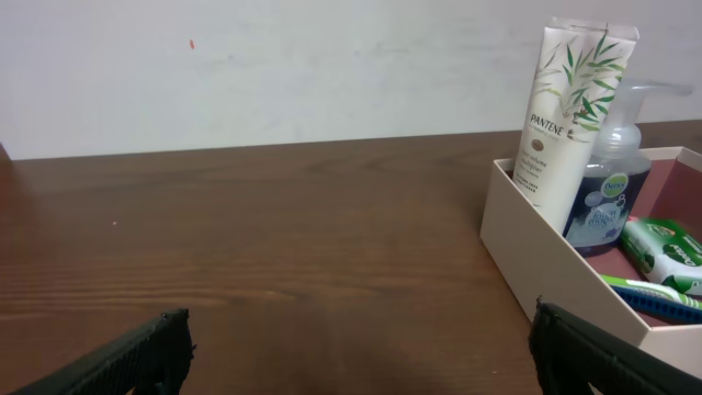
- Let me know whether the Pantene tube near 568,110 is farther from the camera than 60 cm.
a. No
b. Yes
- a.
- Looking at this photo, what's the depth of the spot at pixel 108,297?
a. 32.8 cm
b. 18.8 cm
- a.
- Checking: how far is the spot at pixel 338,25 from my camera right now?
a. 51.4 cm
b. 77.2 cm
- a.
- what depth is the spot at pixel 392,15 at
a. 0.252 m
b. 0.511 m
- b.
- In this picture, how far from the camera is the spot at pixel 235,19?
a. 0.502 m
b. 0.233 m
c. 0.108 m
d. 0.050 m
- a.
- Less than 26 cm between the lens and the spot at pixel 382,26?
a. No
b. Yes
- a.
